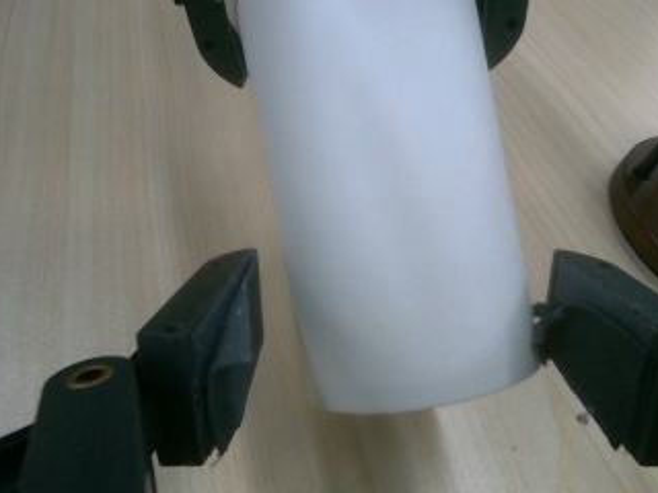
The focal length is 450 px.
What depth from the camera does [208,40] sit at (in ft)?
0.350

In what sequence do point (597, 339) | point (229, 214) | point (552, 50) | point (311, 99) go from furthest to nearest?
point (552, 50) → point (229, 214) → point (311, 99) → point (597, 339)

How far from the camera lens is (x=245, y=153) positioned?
0.644 feet

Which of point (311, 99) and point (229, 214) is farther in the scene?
point (229, 214)

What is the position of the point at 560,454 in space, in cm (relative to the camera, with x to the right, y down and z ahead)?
(7.3, 6.6, 13.4)

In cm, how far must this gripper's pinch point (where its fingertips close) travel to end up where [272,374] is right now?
5.8

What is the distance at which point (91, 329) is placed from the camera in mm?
147

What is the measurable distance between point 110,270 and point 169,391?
0.348ft

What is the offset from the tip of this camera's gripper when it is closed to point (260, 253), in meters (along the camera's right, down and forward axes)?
(-0.043, -0.004, 0.057)

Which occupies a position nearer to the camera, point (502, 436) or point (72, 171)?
point (502, 436)

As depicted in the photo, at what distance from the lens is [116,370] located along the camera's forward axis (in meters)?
0.064

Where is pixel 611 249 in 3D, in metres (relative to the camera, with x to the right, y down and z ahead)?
(0.121, 0.001, 0.182)

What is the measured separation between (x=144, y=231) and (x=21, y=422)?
6.9 cm

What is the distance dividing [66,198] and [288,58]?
0.420 feet

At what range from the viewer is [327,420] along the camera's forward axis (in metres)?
0.136

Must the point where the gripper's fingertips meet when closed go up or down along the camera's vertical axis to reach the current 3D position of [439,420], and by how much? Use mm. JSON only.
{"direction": "down", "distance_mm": 48}

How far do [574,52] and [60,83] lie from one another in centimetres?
28.7

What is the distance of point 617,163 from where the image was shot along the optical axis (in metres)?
0.214

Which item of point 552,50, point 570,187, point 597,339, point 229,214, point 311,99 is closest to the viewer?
point 597,339

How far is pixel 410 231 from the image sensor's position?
8.0cm

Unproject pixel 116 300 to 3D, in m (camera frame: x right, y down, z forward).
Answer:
(-0.070, 0.018, 0.153)

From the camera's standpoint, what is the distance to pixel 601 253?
0.181 meters

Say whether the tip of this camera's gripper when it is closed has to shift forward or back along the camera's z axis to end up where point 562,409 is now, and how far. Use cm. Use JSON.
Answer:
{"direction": "forward", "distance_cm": 3.1}

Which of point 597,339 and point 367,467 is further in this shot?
point 367,467

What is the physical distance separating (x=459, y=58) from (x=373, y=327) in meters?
0.054

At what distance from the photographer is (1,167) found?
0.180 m

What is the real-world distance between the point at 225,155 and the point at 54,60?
0.100 m
